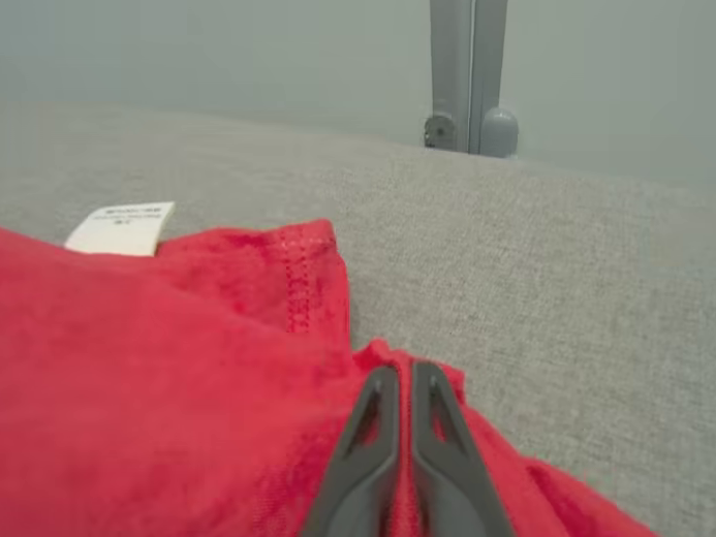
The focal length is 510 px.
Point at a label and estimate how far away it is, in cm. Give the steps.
Position in the image: (121, 228)
Edges: (74, 229), (161, 229)
Size in the image = 161 - 74 = 87 px
Real size ≈ 2.8 cm
Distance from the camera = focal length × real size / size in the image = 510 × 2.8 / 87 = 16.4 cm
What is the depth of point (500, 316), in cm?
16.3
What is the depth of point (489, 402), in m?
0.140
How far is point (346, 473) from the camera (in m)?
0.077
